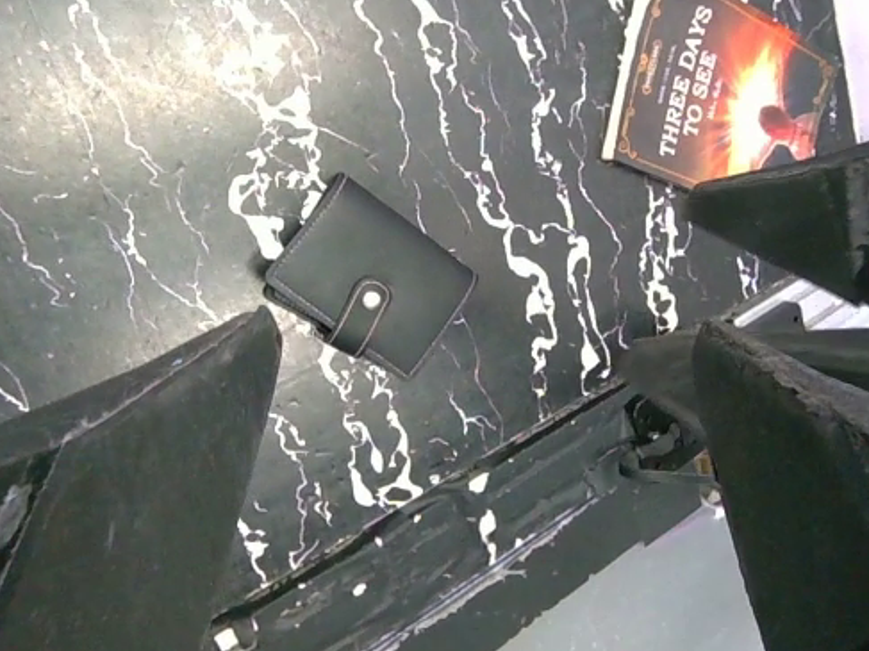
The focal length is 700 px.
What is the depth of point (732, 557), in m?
0.583
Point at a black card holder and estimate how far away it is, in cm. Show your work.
Location: (382, 289)
Endpoints: (327, 339), (411, 224)
Size in pixels = √((411 − 327)² + (339 − 224)²) = 142 px
Physical size ≈ 7.9 cm
Depth = focal length × physical size ÷ size in pixels = 700 × 7.9 ÷ 142 = 38.9 cm
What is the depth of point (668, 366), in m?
0.175
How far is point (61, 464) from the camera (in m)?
0.076
